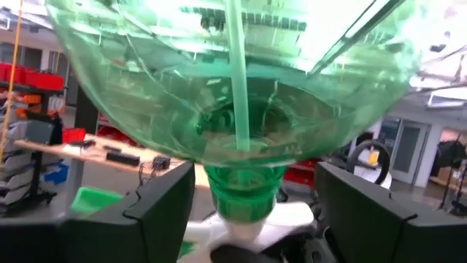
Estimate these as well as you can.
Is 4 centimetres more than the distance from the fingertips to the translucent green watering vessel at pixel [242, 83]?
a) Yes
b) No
b
